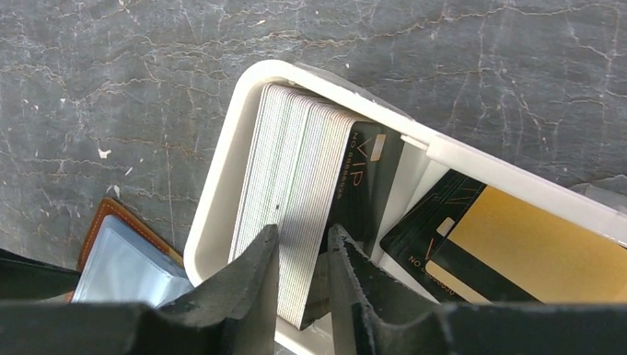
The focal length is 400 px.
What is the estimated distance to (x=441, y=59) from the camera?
173mm

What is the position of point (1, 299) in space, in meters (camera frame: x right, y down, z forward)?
(-0.194, 0.076, 0.240)

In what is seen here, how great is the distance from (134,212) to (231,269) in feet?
0.581

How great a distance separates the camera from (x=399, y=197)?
0.594 ft

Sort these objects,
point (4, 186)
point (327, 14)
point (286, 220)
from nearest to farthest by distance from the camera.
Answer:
point (286, 220)
point (327, 14)
point (4, 186)

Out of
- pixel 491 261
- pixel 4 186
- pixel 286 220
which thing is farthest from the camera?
pixel 4 186

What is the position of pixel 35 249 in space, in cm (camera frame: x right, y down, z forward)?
(-20.7, 5.4, 29.0)

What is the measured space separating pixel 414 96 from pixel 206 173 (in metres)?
0.120

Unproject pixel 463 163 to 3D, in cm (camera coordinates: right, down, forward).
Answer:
(4.4, -0.4, 11.8)

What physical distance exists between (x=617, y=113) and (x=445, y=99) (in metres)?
0.064

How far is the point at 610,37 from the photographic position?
15.2cm

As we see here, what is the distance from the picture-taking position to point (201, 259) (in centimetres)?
16.5

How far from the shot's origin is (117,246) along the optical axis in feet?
0.801

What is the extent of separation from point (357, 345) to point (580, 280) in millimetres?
136

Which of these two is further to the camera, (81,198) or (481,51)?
(81,198)

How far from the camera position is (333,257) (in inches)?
4.50

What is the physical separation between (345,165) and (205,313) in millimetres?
77

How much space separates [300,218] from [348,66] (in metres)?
0.083

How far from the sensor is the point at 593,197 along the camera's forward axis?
0.157 m

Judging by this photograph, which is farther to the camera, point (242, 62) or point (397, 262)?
point (242, 62)

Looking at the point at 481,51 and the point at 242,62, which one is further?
the point at 242,62

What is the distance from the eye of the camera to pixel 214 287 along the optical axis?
0.086 metres

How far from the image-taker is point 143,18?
0.737 ft
